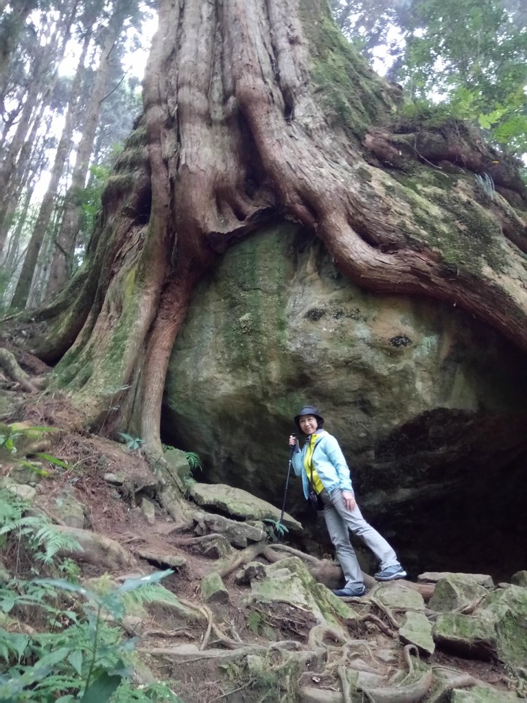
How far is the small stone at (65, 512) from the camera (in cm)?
378.3
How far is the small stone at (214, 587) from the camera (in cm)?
347.7
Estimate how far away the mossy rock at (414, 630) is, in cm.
372.5
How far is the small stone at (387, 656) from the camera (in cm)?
352.7
